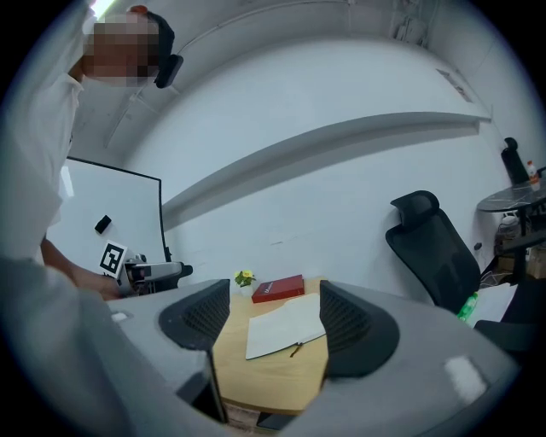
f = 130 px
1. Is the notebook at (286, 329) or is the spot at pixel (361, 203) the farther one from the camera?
The spot at pixel (361, 203)
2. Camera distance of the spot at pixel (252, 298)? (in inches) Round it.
Approx. 22 inches
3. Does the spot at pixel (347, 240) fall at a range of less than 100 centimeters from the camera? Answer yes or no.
Yes
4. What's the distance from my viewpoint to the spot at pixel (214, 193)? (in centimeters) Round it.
Approx. 89 centimeters
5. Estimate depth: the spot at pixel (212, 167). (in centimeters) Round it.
Approx. 72 centimeters
